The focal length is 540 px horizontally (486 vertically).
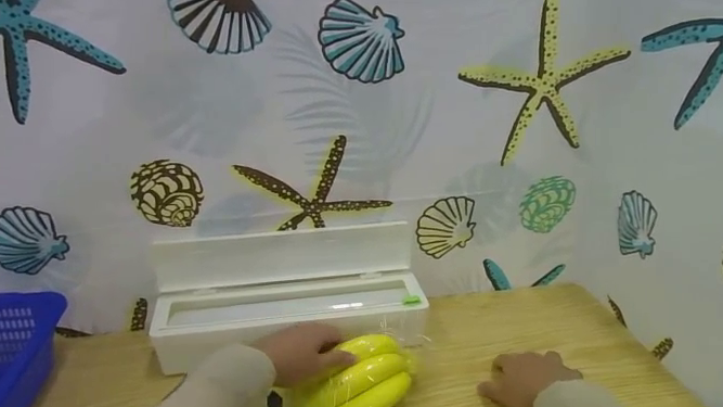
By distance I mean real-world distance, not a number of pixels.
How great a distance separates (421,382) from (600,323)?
0.957 ft

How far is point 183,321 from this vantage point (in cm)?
66.2

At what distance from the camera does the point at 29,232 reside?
0.628 metres

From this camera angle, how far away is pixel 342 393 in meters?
0.556

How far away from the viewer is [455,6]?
0.613 meters

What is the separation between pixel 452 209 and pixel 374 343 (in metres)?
0.248

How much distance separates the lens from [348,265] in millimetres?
742

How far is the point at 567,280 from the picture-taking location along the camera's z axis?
33.06 inches

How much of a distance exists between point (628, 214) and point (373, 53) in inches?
14.92

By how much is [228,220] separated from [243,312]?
0.131 metres

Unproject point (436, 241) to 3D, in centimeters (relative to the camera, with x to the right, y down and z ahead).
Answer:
(10.6, 6.0, 76.2)

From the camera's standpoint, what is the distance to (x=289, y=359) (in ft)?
1.685

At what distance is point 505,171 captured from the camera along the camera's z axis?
28.84 inches

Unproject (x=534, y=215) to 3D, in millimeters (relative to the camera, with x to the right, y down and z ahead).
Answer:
(246, 20, 771)

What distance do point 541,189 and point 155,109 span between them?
0.505 meters

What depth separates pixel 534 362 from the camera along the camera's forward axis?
0.607 m

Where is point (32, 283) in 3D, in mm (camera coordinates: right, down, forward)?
(-402, 110, 663)
